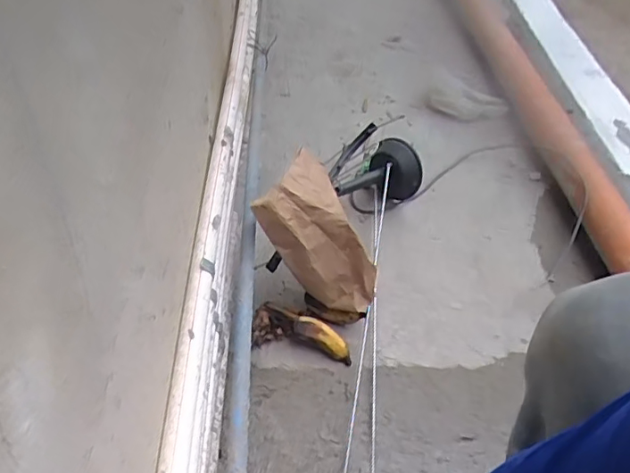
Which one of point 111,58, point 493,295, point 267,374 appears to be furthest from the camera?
point 493,295

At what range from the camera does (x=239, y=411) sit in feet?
2.01

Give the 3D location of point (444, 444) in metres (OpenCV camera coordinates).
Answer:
(0.180, 0.288, 0.769)

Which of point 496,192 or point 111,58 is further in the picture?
point 496,192

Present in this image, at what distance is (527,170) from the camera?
1.20 metres

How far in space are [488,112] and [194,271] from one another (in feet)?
3.13

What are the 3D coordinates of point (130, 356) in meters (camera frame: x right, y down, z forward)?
(-0.122, 0.079, 0.368)

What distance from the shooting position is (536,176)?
3.908 feet

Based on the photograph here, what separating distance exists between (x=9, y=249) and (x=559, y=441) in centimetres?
29.4

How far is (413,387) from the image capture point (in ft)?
2.71

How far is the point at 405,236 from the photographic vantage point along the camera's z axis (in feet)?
3.37

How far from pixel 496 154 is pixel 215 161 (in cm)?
75.3

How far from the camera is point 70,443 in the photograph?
265 millimetres

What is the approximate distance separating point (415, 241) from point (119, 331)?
2.476ft

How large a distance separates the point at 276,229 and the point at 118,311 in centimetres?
41.0

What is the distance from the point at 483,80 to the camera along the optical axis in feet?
4.34

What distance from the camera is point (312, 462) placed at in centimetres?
73.7

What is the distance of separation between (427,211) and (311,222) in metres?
0.41

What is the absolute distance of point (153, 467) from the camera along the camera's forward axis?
0.44m

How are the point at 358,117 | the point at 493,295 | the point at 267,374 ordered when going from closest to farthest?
the point at 267,374 → the point at 493,295 → the point at 358,117

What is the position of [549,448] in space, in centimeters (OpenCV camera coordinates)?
(13.3, 12.0, 31.5)

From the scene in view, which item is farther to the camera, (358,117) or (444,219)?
(358,117)

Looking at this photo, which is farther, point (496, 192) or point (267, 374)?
point (496, 192)
